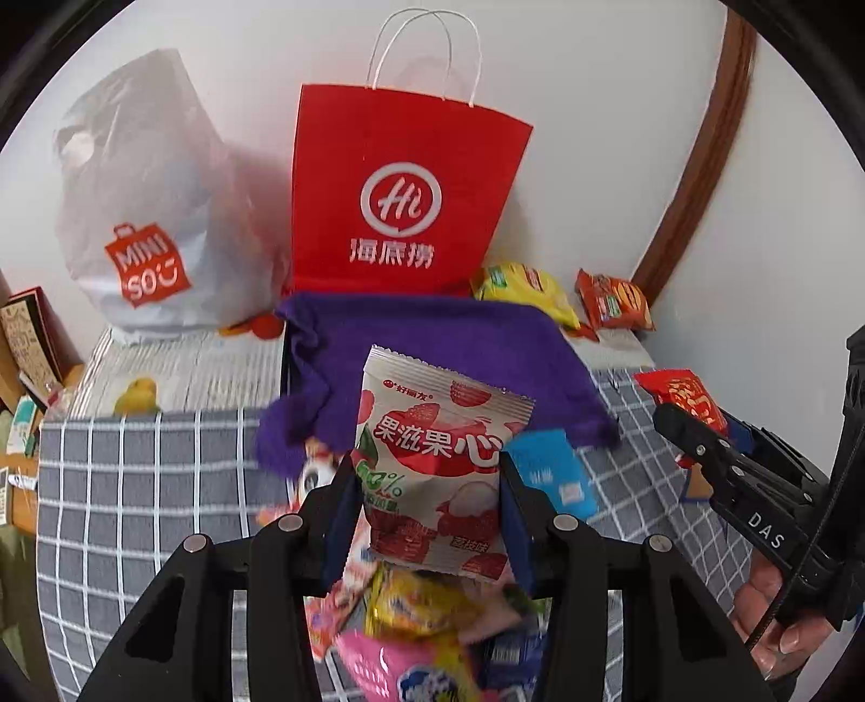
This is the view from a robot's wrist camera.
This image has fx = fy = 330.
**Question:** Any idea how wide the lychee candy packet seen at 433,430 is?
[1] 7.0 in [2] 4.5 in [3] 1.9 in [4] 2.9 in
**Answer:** [3] 1.9 in

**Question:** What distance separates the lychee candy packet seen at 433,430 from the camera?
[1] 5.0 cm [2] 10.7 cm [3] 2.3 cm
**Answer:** [2] 10.7 cm

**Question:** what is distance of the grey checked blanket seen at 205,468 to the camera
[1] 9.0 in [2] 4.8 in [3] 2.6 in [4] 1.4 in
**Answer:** [1] 9.0 in

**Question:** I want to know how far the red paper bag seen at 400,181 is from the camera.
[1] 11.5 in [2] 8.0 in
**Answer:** [1] 11.5 in

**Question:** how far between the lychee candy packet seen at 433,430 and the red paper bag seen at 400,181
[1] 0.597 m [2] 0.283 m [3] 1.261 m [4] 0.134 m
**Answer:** [2] 0.283 m

